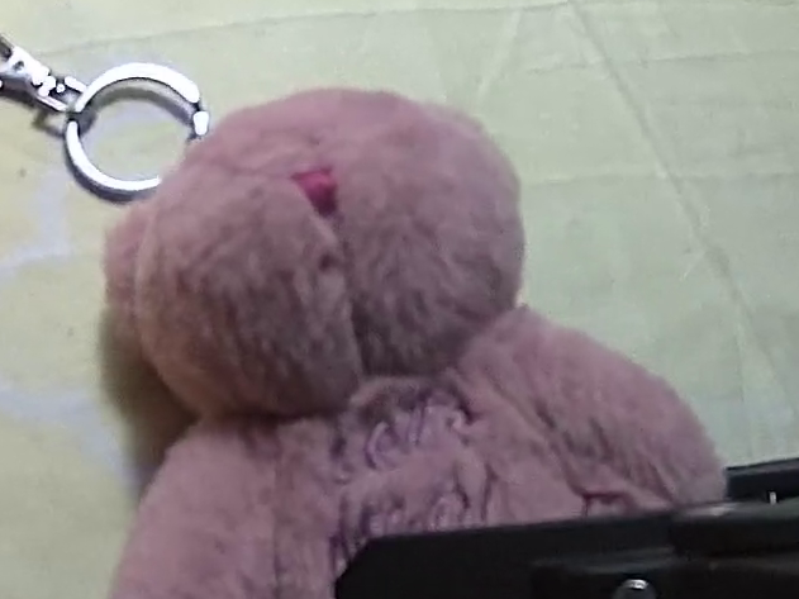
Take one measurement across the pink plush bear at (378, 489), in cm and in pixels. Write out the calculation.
Real span ≈ 8.7 cm
Endpoints: (128, 536), (704, 430)
Span in the image = √((704 - 128)² + (536 - 430)²) = 586 px
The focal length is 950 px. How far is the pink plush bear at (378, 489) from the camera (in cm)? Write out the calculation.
Distance from the camera = focal length · real span / span in the image = 950 · 8.7 / 586 = 14.1 cm
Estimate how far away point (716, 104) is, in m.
0.253
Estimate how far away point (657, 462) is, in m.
0.136
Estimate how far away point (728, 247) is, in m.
0.235
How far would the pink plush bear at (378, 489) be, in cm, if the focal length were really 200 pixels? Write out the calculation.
Distance from the camera = focal length · real span / span in the image = 200 · 8.7 / 586 = 3.0 cm
